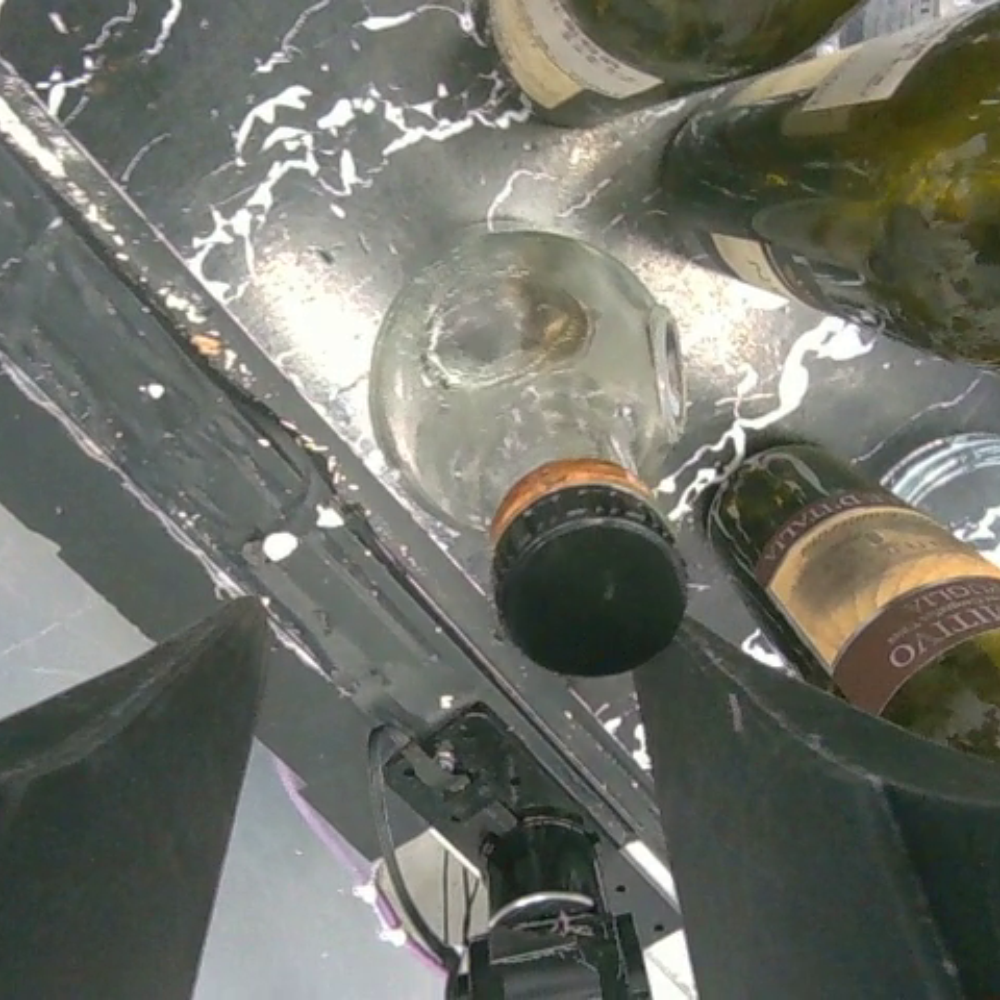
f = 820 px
If the photo is rotated 90 degrees clockwise, which ends up farther right: the wine bottle at x=590, y=61 or the black cap at x=586, y=571?
=> The wine bottle.
Suppose we store range-from-camera for the black cap at x=586, y=571 and the wine bottle at x=590, y=61. Which gets the maximum of the two ranges, the wine bottle at x=590, y=61 or the black cap at x=586, y=571?
=> The wine bottle.
